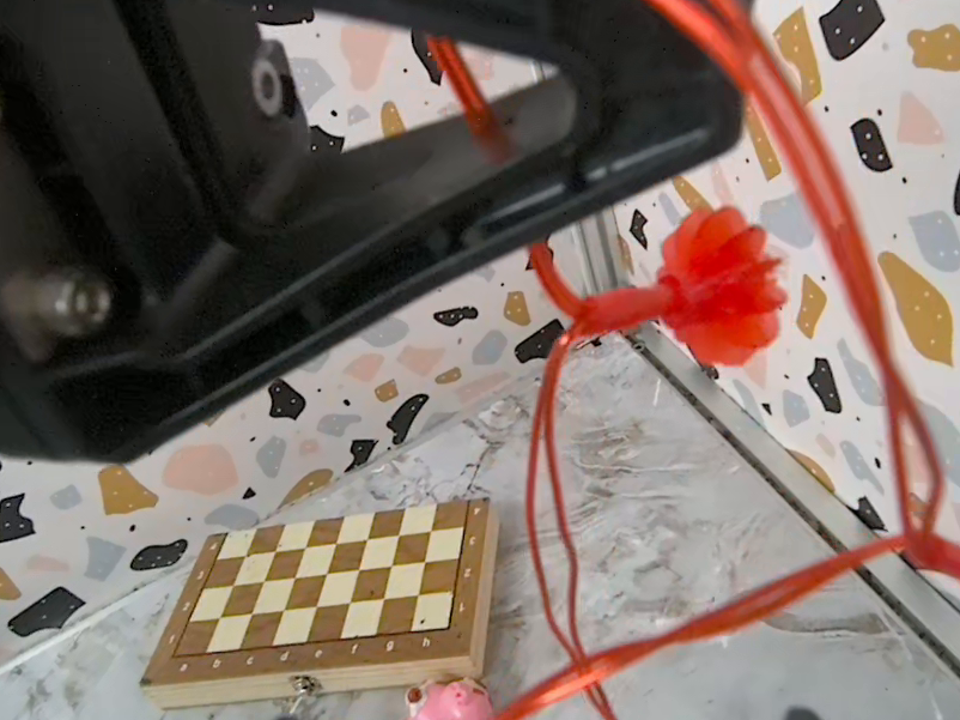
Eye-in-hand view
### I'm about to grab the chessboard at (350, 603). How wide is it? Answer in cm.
12.5cm

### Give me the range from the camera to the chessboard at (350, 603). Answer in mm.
562mm

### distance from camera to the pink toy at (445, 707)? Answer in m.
0.484m

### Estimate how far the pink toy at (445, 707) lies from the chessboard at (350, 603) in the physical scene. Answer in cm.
11.4cm

